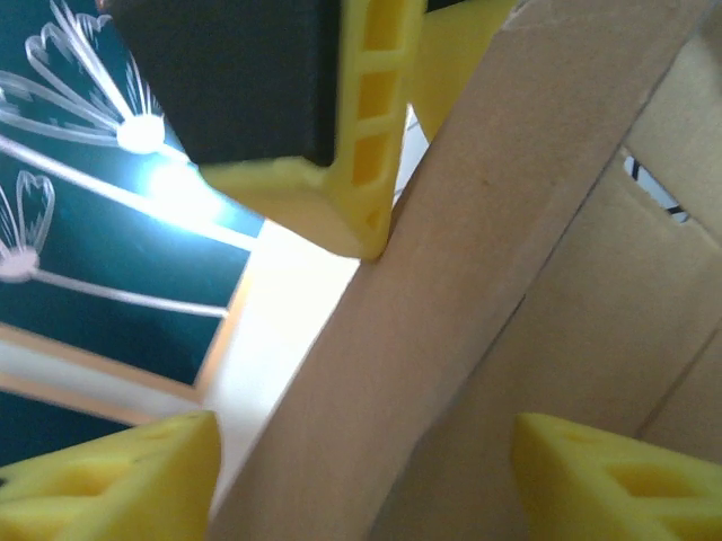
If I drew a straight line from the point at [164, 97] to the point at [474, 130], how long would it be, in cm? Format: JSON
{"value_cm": 6.1}
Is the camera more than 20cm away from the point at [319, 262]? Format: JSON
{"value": true}
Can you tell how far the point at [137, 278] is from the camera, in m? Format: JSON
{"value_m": 0.387}
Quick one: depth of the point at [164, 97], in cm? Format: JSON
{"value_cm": 8.5}
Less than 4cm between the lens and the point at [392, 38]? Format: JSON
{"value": false}
